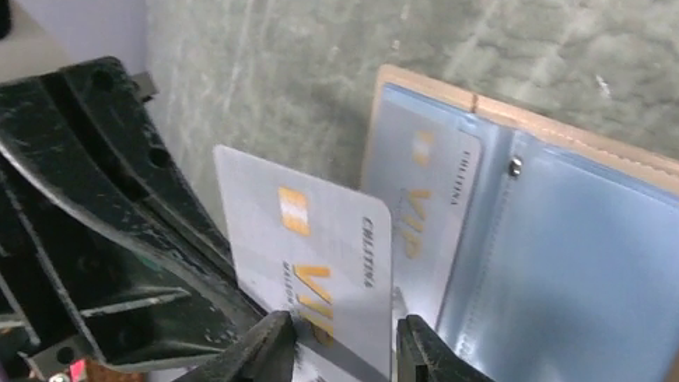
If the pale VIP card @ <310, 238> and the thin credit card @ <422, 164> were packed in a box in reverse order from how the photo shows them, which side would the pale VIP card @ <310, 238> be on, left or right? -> right
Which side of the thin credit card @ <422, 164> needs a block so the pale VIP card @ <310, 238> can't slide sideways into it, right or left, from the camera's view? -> left
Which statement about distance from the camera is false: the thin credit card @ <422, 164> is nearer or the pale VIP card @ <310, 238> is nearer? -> the thin credit card is nearer
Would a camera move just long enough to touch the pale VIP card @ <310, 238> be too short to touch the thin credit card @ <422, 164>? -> yes
